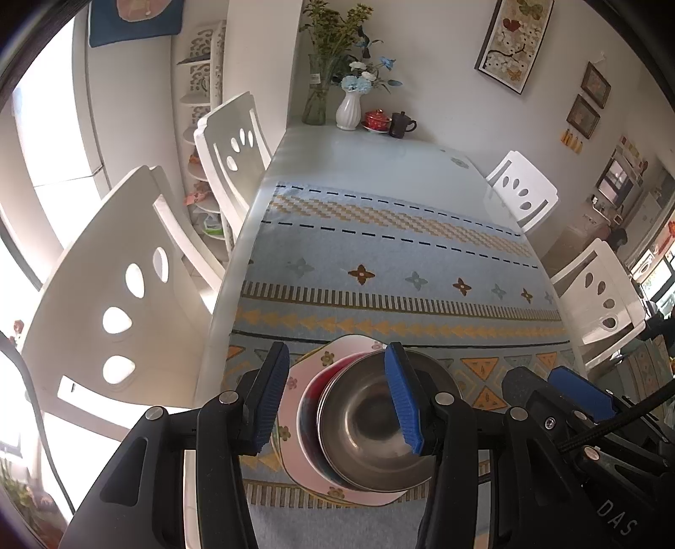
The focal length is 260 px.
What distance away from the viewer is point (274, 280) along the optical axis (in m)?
0.384

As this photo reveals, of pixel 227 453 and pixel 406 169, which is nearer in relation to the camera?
pixel 227 453

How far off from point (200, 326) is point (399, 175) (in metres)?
0.630

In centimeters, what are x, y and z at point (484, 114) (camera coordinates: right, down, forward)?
(66.4, -74.0, 82.6)

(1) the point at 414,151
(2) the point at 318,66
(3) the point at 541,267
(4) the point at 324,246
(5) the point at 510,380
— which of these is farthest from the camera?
(1) the point at 414,151

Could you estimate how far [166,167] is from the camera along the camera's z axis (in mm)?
895

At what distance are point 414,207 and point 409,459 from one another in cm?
53.8

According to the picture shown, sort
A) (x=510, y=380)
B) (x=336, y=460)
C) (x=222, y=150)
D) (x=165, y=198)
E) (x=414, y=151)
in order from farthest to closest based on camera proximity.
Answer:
(x=414, y=151) > (x=222, y=150) > (x=165, y=198) > (x=336, y=460) > (x=510, y=380)

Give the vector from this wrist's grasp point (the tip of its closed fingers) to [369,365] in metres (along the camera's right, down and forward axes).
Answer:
(0.027, 0.030, 0.061)

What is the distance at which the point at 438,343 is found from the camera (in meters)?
0.363

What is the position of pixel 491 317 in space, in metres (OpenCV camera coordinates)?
(0.288, 0.065, 0.411)

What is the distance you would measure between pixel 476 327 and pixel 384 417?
276 mm

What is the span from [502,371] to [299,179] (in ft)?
1.883

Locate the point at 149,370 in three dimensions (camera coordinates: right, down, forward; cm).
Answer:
(-26.3, 12.5, 28.3)

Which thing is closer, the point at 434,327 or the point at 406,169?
the point at 434,327

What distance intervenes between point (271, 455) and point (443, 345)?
28.4cm

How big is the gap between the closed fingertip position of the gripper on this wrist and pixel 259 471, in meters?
0.212

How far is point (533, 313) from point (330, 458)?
0.520 metres

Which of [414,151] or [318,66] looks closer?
[318,66]

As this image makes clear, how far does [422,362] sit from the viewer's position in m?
0.190

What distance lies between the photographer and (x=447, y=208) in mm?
612

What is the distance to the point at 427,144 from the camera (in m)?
0.940

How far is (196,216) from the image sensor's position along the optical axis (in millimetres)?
1192

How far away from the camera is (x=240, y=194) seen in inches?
22.84

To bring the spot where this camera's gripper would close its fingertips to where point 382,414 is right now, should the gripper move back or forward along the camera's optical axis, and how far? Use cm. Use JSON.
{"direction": "forward", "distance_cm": 7.5}

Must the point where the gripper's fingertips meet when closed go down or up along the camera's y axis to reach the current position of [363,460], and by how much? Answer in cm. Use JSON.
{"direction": "down", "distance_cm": 9.9}

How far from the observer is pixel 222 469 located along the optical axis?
4.7cm
